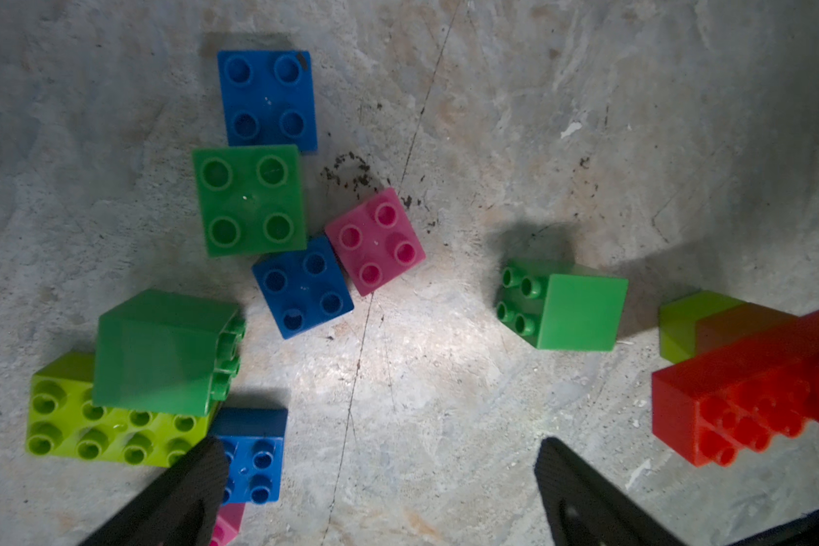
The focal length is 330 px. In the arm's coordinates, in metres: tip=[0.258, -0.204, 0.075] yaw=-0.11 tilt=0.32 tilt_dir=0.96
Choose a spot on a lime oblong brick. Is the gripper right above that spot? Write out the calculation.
Lime oblong brick: pixel (111, 433)
Going straight down, the gripper lands at: (358, 340)
Gap right in the image ≈ -0.101 m
Gap up in the image ≈ -0.021 m
Image right, in the arm's axes = (cos(yaw), sin(yaw)) = (cos(-0.11), sin(-0.11)) = (0.994, -0.110)
Image up, in the arm's axes = (-sin(yaw), cos(yaw)) = (0.110, 0.994)
Move = gap right × image right + gap up × image up = -0.101 × (0.994, -0.110) + (-0.021) × (0.110, 0.994) = (-0.103, -0.010) m
Goal = tip + move = (0.258, -0.204) + (-0.103, -0.010) = (0.155, -0.214) m
Distance to move = √((-0.103)² + (-0.010)²) = 0.103 m
Lined up (within 0.02 m)? 0.103 ≥ 0.02, so no
